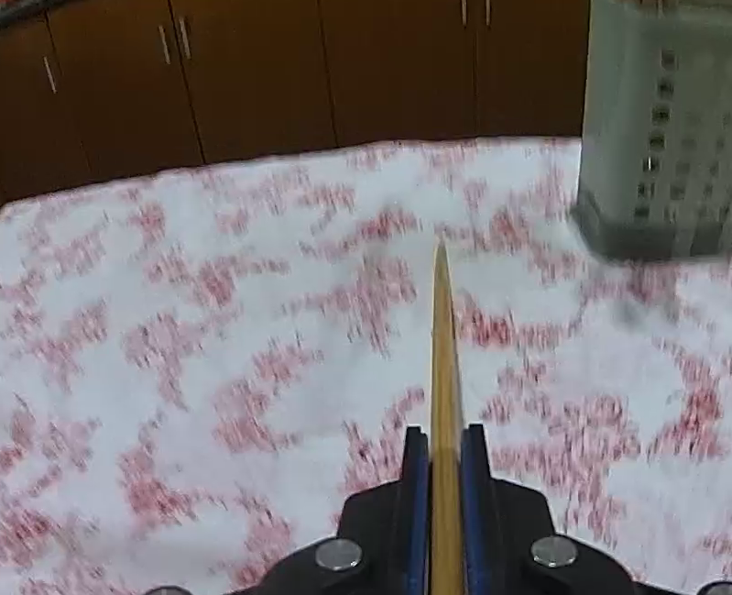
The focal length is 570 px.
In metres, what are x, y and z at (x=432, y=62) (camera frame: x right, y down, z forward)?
(0.157, -0.599, 1.343)

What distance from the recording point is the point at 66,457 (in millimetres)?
231

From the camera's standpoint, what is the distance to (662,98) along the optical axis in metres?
0.23

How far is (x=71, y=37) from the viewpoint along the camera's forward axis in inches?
49.67

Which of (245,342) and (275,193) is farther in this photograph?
(275,193)

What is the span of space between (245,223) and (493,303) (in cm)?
17.3

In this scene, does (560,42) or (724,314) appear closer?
(724,314)

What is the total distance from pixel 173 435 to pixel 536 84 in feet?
4.58

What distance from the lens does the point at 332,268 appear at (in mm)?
315

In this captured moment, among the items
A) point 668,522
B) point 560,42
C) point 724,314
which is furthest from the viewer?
point 560,42

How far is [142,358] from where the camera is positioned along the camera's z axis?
27.7 cm

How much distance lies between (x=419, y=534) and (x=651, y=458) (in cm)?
15.8

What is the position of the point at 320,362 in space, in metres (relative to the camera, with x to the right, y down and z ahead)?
(-0.022, 0.030, 0.261)

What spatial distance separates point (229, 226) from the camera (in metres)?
0.36

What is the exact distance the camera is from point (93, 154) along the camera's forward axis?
1.50 meters

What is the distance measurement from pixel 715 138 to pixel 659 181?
39 millimetres

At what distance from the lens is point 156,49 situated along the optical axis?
51.45 inches
